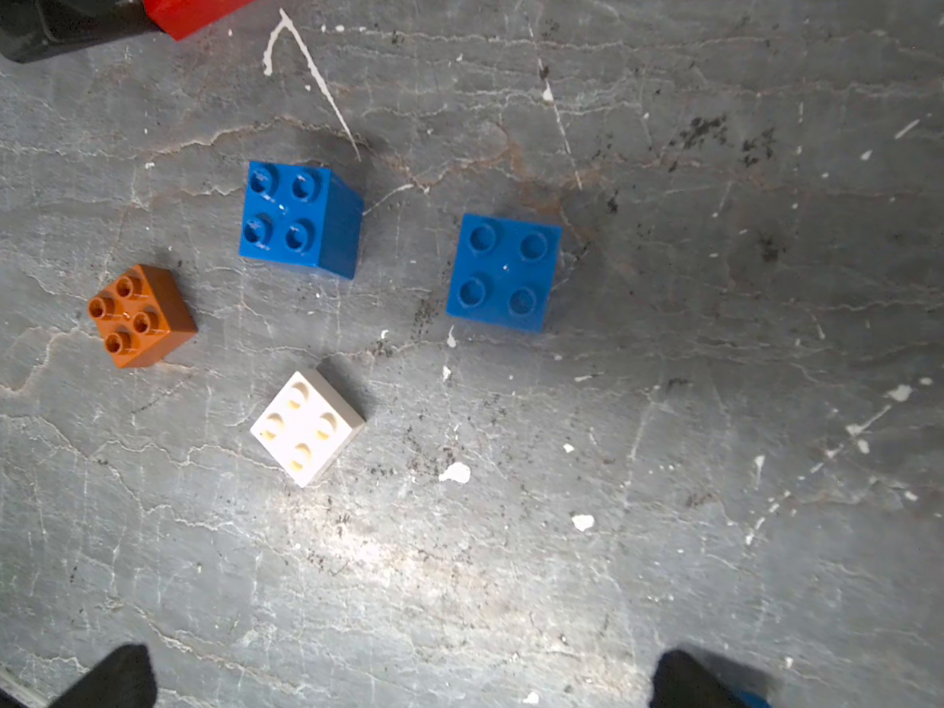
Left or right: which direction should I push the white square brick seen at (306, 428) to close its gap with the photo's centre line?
right

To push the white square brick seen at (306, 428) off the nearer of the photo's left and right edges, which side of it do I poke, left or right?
right

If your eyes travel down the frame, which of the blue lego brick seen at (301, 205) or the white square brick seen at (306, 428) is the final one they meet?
the white square brick

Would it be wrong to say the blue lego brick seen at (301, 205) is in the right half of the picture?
yes

